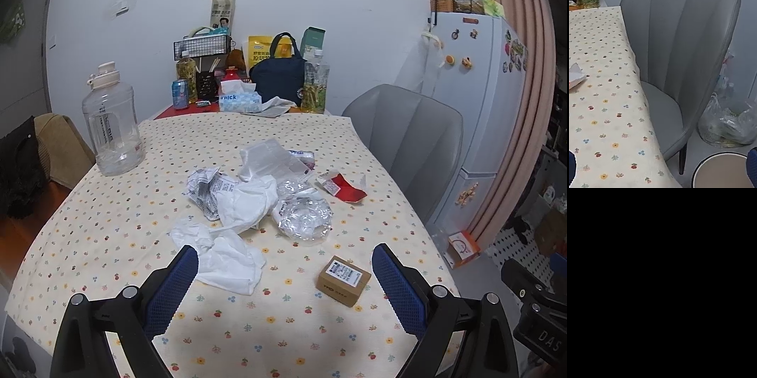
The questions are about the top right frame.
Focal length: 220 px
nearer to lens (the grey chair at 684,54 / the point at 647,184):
the point at 647,184
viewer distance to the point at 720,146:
46.1 in
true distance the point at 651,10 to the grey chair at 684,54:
8.5 in
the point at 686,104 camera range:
27.7 in
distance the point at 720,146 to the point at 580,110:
39.9 in
